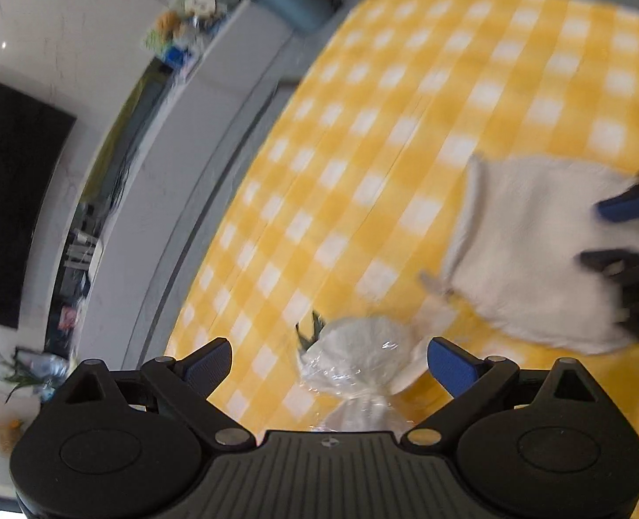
> How far would I have to move to get from pixel column 128, row 48 to pixel column 512, row 136 in a straight line?
A. 3573 millimeters
B. 1689 millimeters
B
> Work out whether pixel column 291, row 84 or pixel column 266, row 243 is the more distant one.
A. pixel column 266, row 243
B. pixel column 291, row 84
B
> From where this photo was taken, how far away is pixel column 563, row 179?
A. 299 millimeters
B. 150 millimeters
C. 75 millimeters
D. 599 millimeters
B
> Tell me how far into the scene pixel column 564, row 54 sits, measured from the camera.
A. 162 millimeters
B. 347 millimeters
A
> Give me the range from the camera to pixel column 128, row 48.
A. 1133 millimeters
B. 541 millimeters
C. 123 millimeters
D. 258 millimeters
A
> Does pixel column 186, row 281 lie farther from the camera than pixel column 512, row 136?
A. No
B. Yes
B
